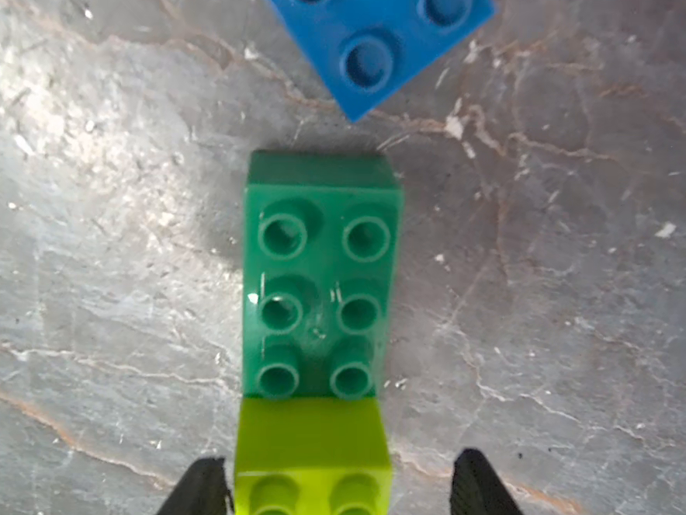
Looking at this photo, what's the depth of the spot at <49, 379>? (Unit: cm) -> ~13.7 centimeters.
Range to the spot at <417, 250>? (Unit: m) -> ~0.131 meters.
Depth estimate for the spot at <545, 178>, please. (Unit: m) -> ~0.126 meters.
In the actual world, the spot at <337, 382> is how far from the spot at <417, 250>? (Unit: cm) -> ~3.7 centimeters.
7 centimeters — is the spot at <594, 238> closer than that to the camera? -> No.
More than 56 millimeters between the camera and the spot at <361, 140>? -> Yes.
